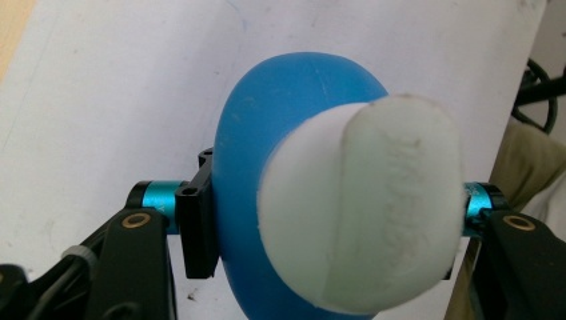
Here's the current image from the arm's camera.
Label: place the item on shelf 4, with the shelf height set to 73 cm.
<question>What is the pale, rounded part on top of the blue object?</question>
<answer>A cap</answer>
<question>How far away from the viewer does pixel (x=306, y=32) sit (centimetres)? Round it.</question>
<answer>30 cm, roughly.</answer>
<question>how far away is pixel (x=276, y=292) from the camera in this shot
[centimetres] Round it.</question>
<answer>I'd say 8 cm.</answer>
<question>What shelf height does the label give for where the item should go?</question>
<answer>73 cm</answer>
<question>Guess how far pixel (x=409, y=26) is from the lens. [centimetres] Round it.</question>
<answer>Looks like 31 cm.</answer>
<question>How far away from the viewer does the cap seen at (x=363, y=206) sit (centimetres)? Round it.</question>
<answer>Roughly 5 cm from the viewpoint.</answer>
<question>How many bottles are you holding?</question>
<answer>You are holding one bottle.</answer>
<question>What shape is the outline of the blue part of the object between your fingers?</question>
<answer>Oval</answer>
